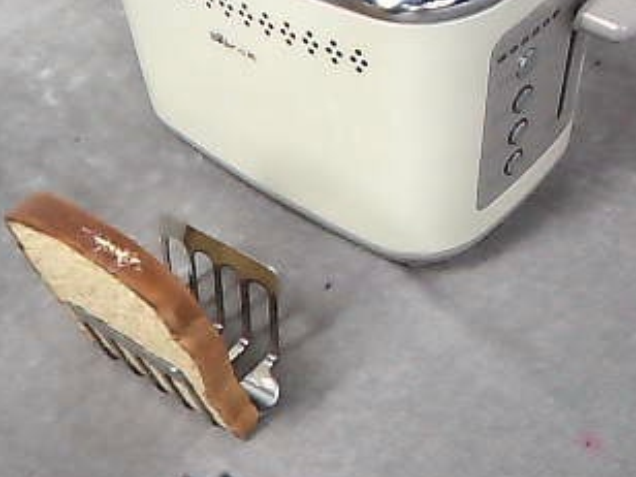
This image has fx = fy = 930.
### Estimate the camera's range to the spot at [599, 387]. Report lengths in millimeters. No need to be exact. Just the number.
473

### Estimate the camera's range to the spot at [23, 9]. Report lengths in millimeters. No need to be exact. Just the number.
715

### Which sits closer to the camera, the spot at [184, 44] or the spot at [378, 1], in this frame?
spot at [378, 1]

### Which is closer to where the photo was taken from, the spot at [461, 133] or the spot at [228, 96]?
spot at [461, 133]

